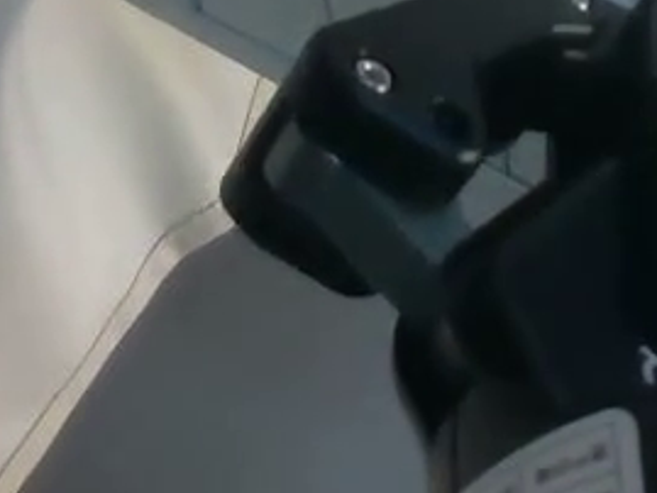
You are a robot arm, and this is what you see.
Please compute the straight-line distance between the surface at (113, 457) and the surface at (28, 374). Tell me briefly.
About 0.825 m apart.
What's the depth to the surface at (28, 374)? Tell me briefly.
Depth: 0.717 m.
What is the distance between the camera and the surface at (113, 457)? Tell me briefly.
About 1.524 m.
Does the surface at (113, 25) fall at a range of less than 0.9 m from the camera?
yes
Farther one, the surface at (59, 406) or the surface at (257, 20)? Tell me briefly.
The surface at (59, 406), it's more distant.
